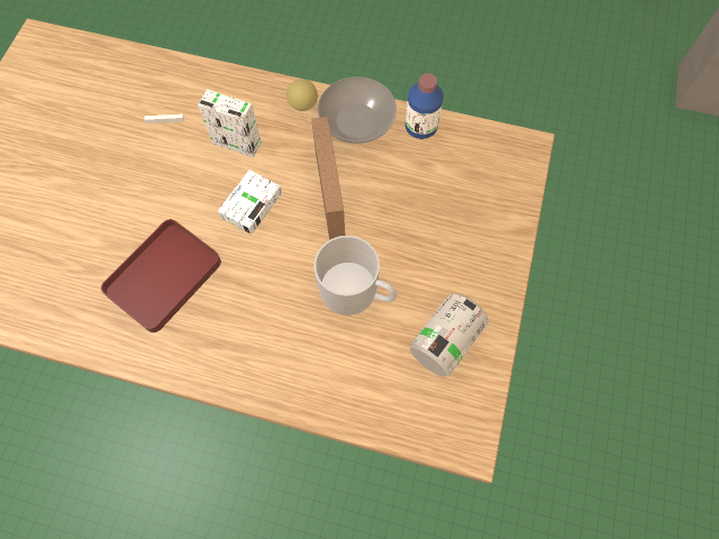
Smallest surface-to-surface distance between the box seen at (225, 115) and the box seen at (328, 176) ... 4 in
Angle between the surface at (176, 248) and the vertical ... 90°
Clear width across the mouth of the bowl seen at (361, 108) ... 5 in
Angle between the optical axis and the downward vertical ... 23°
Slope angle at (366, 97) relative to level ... 37°
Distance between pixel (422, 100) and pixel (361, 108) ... 6 in
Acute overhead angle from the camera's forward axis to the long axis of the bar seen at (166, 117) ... 87°
